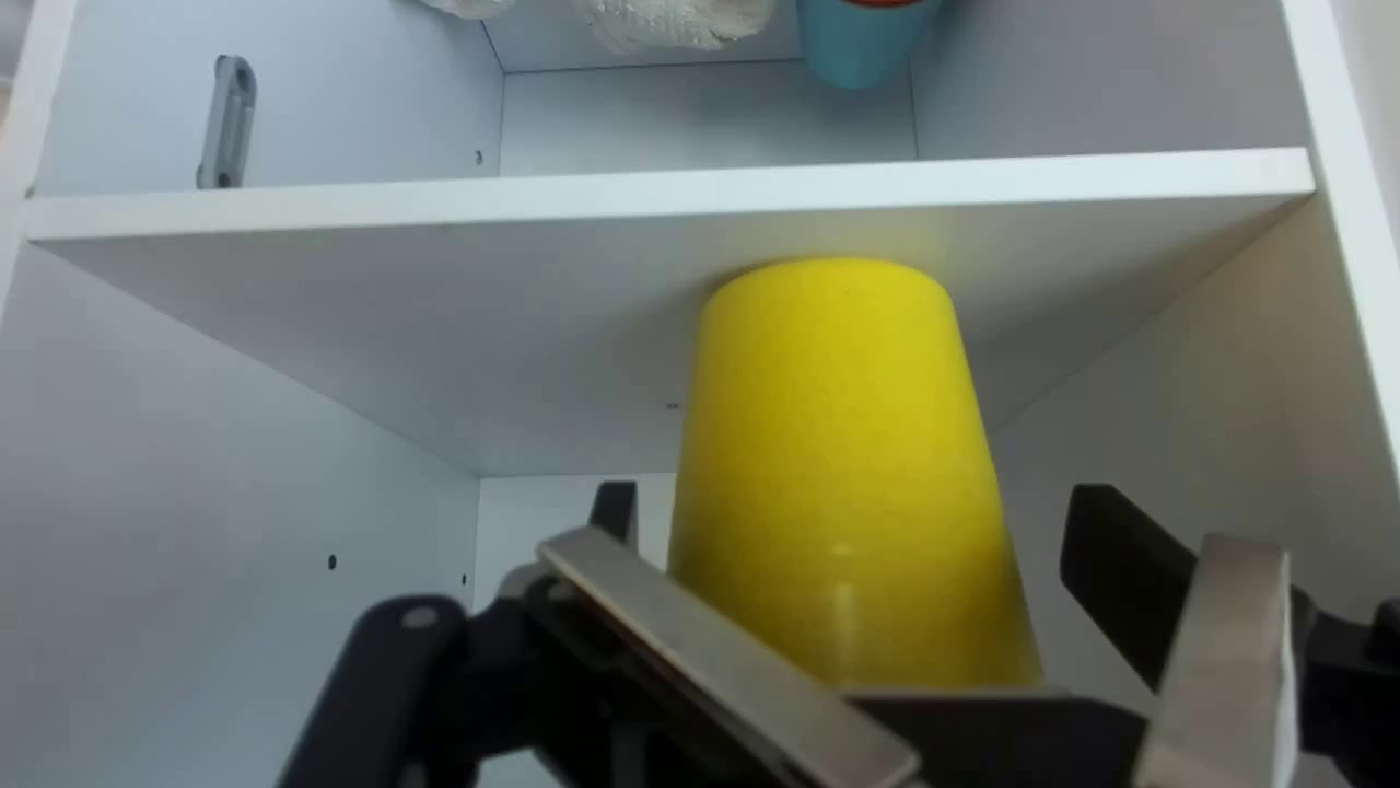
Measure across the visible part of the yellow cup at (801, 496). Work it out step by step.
Actual span ~ 6.5 cm
Opposite edges: (673, 527), (989, 453)
Span in the image = sqrt((989 - 673)**2 + (527 - 453)**2) = 325 px
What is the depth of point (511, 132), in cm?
47.0
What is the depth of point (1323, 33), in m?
0.151
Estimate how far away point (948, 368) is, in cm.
16.6
